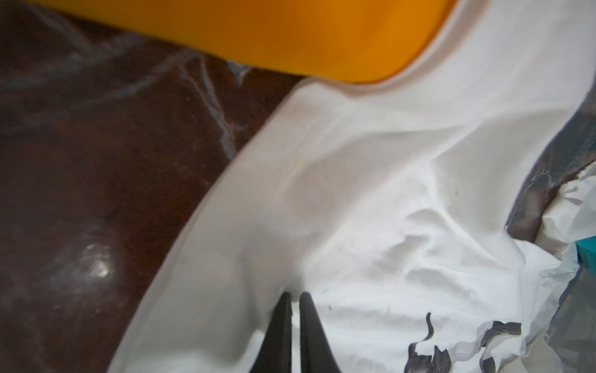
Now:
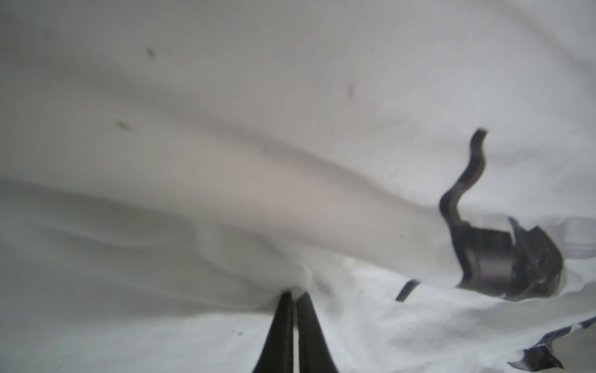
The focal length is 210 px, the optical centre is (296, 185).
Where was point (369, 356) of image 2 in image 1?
out of view
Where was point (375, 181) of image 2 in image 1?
[376, 346]
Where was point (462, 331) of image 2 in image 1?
out of view
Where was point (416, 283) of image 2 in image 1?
out of view
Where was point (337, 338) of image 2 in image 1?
out of view
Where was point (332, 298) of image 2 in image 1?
out of view
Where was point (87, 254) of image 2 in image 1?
out of view
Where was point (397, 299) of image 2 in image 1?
out of view
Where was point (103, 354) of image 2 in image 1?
out of view
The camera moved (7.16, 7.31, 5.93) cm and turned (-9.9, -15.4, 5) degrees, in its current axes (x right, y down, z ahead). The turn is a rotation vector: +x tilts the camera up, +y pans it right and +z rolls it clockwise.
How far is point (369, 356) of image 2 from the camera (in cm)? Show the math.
Same point in image 1: out of view, so can't triangulate
Depth ≈ 12.8 cm
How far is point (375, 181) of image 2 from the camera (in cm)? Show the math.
Same point in image 1: (376, 346)
Lens distortion: small, but non-square pixels can throw off triangulation
Depth ≈ 7.8 cm
